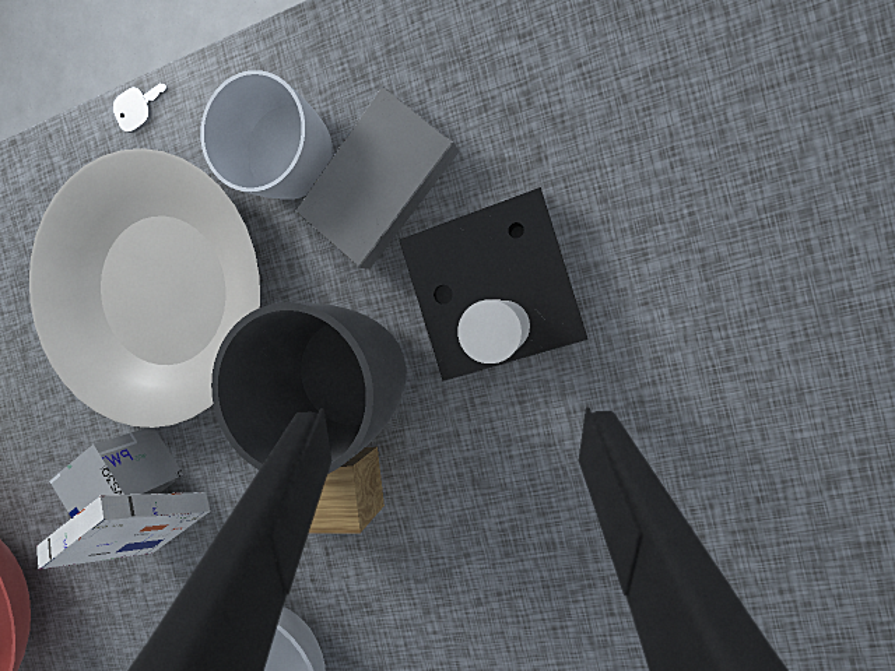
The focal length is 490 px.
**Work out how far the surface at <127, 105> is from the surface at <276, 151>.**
124 mm

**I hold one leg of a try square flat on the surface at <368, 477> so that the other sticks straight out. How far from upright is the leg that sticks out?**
90 deg

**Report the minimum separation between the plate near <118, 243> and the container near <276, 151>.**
10 mm

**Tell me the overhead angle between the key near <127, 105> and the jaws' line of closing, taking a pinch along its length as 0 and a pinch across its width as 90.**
24 deg

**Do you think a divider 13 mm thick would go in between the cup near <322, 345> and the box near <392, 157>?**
yes

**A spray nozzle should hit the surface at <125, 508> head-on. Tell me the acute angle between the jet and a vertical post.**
90 deg

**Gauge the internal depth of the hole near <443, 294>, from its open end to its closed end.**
6 mm

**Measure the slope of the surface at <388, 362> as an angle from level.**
86 deg

